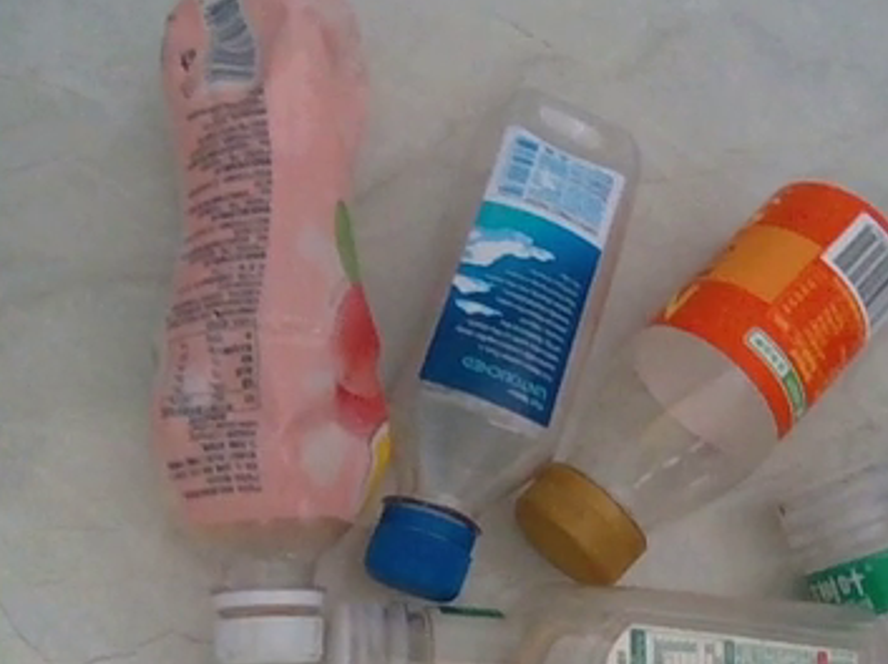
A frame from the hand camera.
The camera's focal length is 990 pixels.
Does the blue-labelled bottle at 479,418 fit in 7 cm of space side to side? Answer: yes
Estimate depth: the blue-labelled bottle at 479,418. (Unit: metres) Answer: 0.286 m
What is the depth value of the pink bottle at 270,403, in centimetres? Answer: 26.0 cm
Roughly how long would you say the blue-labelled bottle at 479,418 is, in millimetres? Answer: 164 mm
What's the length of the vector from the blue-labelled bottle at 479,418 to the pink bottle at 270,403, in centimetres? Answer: 6.2 cm
